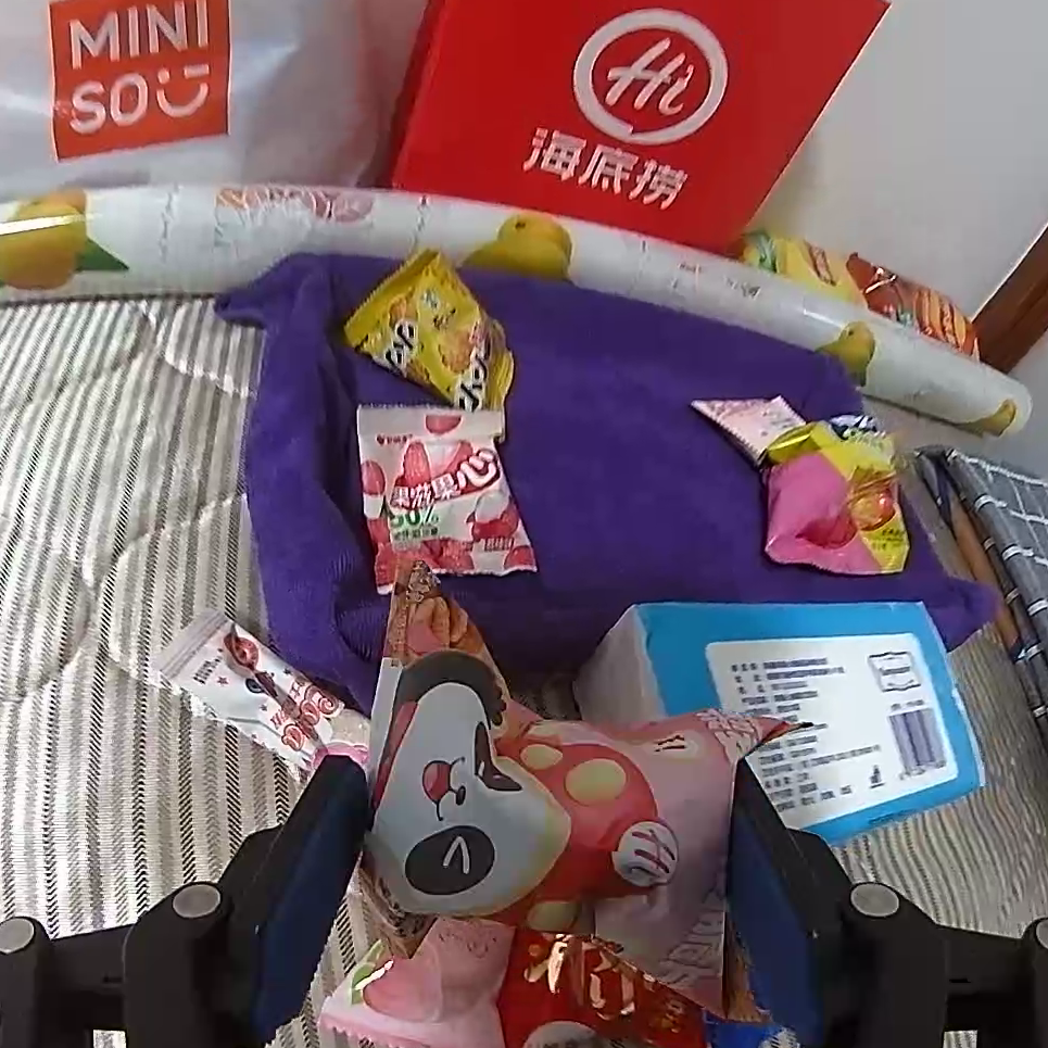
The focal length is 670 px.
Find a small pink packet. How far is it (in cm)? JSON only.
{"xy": [439, 503], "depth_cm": 24.2}
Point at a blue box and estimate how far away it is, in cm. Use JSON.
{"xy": [892, 747], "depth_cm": 21.1}
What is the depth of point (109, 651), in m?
0.196
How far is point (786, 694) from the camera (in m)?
0.205
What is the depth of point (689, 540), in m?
0.308
